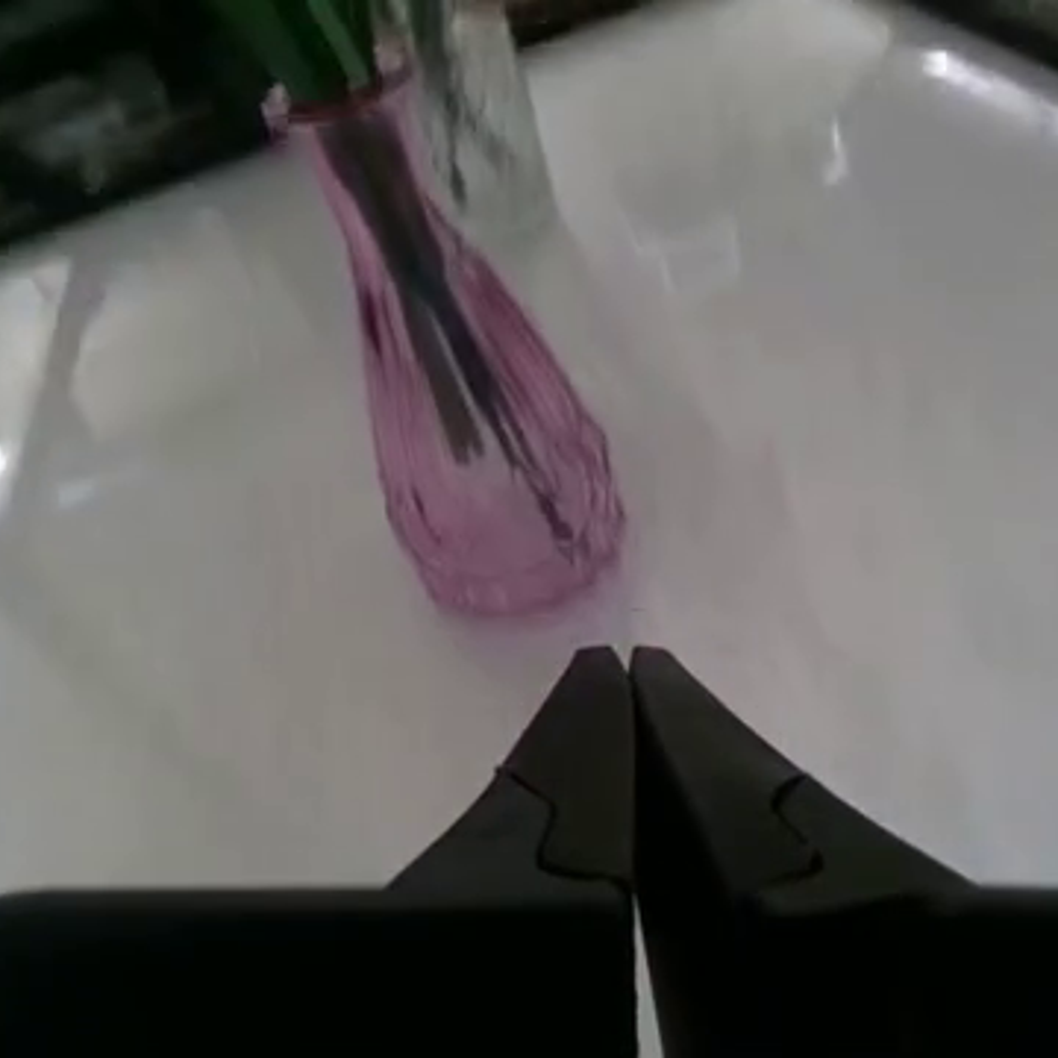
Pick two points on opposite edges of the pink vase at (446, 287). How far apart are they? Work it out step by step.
Actual size ≈ 14.2 cm
Opposite edges: (392, 84), (532, 610)
Size in pixels = sqrt((532 - 392)^2 + (610 - 84)^2) = 544 px
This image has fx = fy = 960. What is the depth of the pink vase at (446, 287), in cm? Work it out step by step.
Distance = focal length * actual size / size in pixels = 960 * 14.2 / 544 = 25.1 cm
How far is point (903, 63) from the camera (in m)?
0.457
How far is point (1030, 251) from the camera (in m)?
0.330
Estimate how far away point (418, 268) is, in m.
0.222
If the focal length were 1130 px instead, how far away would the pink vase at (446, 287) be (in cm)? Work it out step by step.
Distance = focal length * actual size / size in pixels = 1130 * 14.2 / 544 = 29.5 cm
